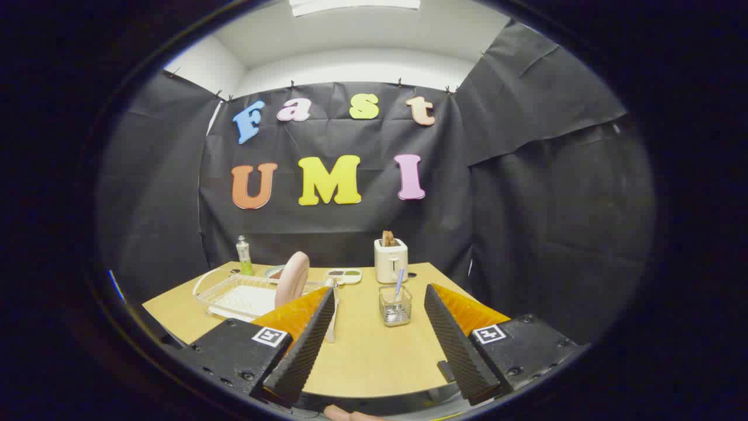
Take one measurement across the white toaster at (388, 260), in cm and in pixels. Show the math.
Real span ≈ 12.2 cm
Edges: (374, 261), (407, 260)
Apparent span = √((407 - 374)² + (261 - 260)²) = 33 px
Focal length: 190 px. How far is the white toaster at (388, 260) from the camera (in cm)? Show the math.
Distance = focal length · real span / apparent span = 190 · 12.2 / 33 = 70.2 cm
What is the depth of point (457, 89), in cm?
98.4
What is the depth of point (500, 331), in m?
0.059
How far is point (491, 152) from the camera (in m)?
0.827
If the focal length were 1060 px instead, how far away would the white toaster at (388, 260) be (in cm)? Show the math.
Distance = focal length · real span / apparent span = 1060 · 12.2 / 33 = 391.9 cm
